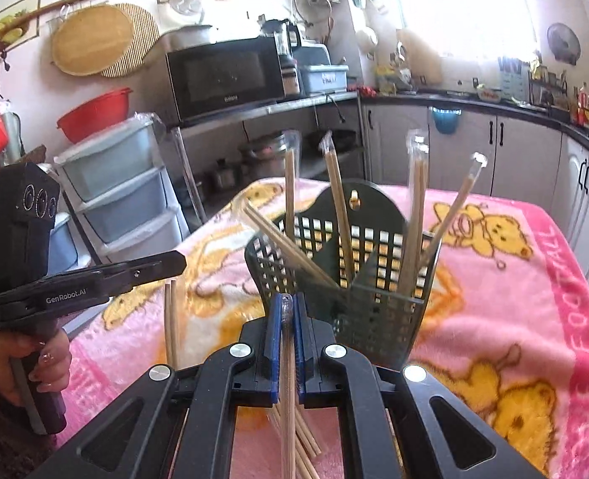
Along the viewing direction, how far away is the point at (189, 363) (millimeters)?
Depth: 270 mm.

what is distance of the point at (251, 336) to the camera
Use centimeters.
Somewhere near 9.1 cm.

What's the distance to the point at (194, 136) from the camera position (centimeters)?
111.8 cm, roughly.

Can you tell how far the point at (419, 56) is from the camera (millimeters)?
I'd say 1363 mm.

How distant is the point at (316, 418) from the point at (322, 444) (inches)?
Just about 1.1 in.

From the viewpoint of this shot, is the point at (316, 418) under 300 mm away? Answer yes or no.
yes

